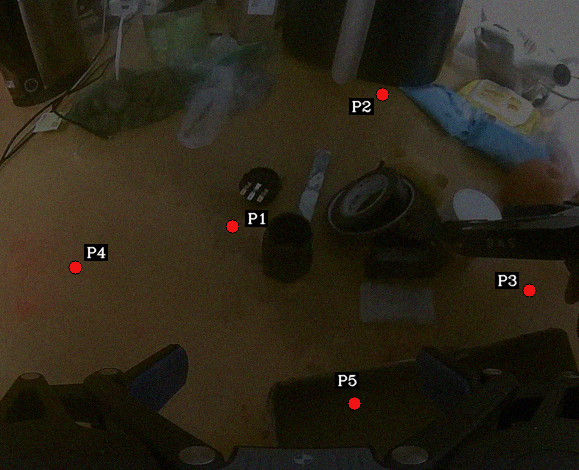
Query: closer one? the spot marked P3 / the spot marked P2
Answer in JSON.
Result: {"estimate": "spot marked P3"}
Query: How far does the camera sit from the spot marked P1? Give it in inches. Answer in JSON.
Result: {"estimate_in": 13.1}
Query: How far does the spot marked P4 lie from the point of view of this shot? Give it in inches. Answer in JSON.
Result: {"estimate_in": 11.6}
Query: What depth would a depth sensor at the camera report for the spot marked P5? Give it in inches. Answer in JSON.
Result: {"estimate_in": 9.6}
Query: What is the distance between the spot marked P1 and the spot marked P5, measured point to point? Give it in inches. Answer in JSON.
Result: {"estimate_in": 7.5}
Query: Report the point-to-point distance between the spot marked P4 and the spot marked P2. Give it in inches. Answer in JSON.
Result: {"estimate_in": 17.6}
